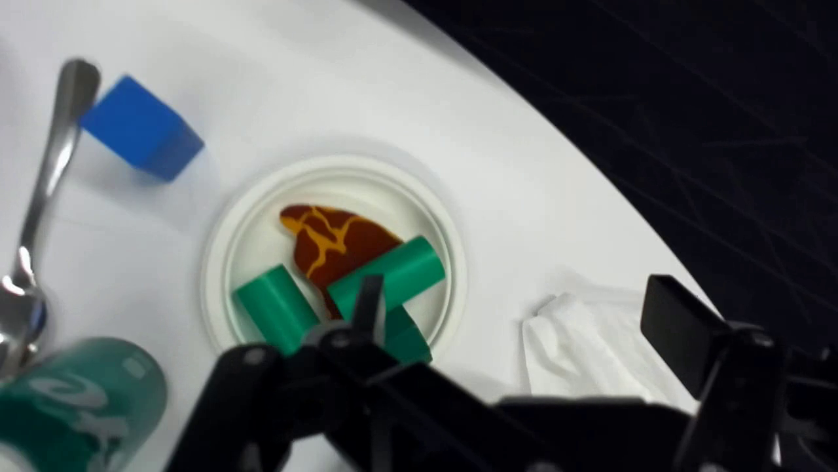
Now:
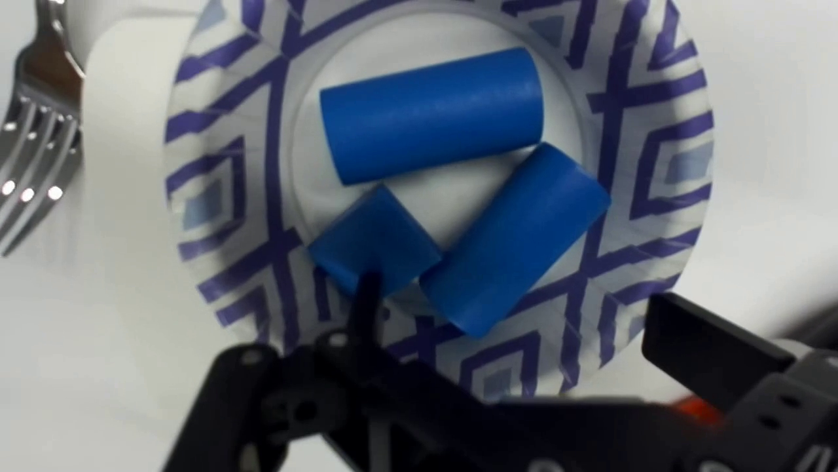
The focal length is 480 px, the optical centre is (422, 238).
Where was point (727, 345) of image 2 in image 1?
on the gripper
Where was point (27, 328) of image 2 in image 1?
out of view
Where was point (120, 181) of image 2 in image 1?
out of view
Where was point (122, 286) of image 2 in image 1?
out of view
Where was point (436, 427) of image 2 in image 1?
on the gripper
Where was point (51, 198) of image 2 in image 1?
out of view
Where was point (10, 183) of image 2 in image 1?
out of view
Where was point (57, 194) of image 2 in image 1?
out of view
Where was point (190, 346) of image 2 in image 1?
out of view
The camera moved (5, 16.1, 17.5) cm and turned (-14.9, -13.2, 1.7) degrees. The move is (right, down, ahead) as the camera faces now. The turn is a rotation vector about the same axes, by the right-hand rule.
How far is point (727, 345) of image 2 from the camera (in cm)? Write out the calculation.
In image 1: it moves with the camera, so can't triangulate
Estimated depth ≈ 11.8 cm
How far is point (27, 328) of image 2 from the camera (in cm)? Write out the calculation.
In image 1: out of view, so can't triangulate
Estimated depth ≈ 17.4 cm
